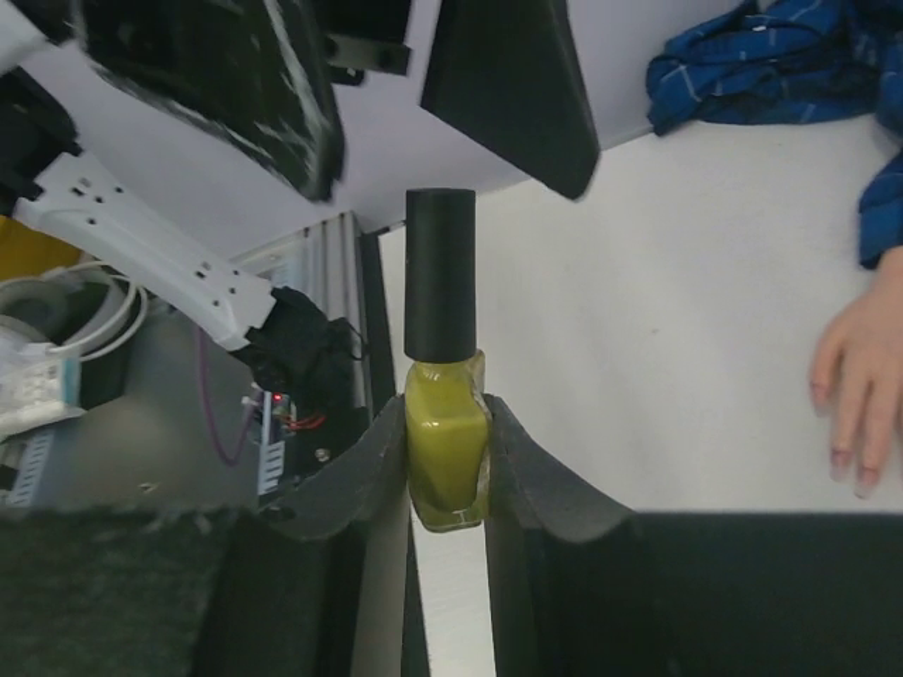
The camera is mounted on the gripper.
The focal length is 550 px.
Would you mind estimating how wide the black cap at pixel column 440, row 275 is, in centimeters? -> The real-world width of the black cap at pixel column 440, row 275 is close to 1.5 centimeters.
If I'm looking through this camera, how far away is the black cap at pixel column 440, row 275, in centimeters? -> The black cap at pixel column 440, row 275 has a depth from the camera of 11.3 centimeters.
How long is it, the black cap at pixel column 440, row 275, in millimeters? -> From one end to the other, the black cap at pixel column 440, row 275 is roughly 36 millimeters.
